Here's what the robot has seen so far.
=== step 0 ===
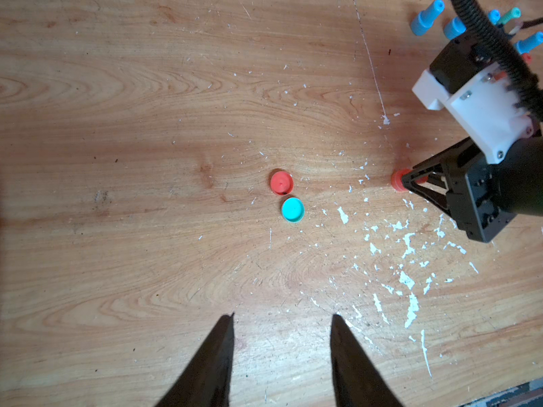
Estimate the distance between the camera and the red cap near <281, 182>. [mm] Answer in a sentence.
The red cap near <281, 182> appears at a camera distance of 262 millimeters.

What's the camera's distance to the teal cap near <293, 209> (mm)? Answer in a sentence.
The teal cap near <293, 209> appears at a camera distance of 261 millimeters.

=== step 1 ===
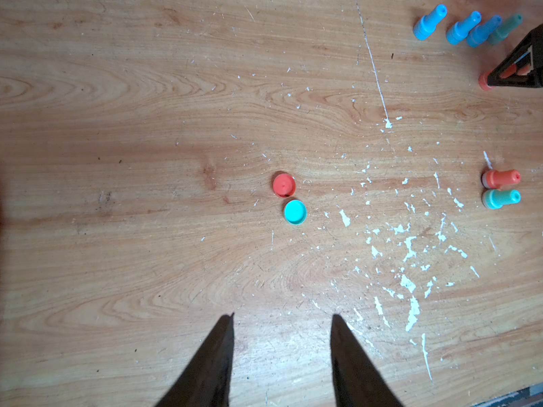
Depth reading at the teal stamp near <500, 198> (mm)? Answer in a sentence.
From where the picture was taken, the teal stamp near <500, 198> is about 301 millimeters away.

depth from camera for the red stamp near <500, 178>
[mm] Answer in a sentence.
The red stamp near <500, 178> lies at roughly 304 millimeters from the camera.

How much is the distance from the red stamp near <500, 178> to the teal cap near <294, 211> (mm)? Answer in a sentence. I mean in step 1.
The distance separating the red stamp near <500, 178> and the teal cap near <294, 211> is roughly 296 millimeters.

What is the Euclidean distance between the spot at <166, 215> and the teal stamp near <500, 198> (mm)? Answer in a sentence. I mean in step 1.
distance from the spot at <166, 215> to the teal stamp near <500, 198> is roughly 426 millimeters

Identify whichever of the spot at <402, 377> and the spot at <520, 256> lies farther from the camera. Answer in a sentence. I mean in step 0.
Of the spot at <402, 377> and the spot at <520, 256>, the more distant from the viewpoint is the spot at <520, 256>.

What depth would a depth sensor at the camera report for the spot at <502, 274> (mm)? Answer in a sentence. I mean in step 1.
The z-distance from the camera to the spot at <502, 274> is 313 millimeters.

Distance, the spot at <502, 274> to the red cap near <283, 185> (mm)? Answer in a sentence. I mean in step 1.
distance from the spot at <502, 274> to the red cap near <283, 185> is roughly 335 millimeters

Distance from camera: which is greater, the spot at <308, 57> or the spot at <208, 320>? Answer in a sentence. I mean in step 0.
Between the spot at <308, 57> and the spot at <208, 320>, the greater distance from the camera belongs to the spot at <308, 57>.

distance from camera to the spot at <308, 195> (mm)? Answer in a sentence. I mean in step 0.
The camera is separated from the spot at <308, 195> by 270 millimeters.

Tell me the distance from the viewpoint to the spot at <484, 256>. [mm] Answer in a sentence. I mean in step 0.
The spot at <484, 256> appears at a camera distance of 308 millimeters.

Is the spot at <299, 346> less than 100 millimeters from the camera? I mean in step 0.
Nope

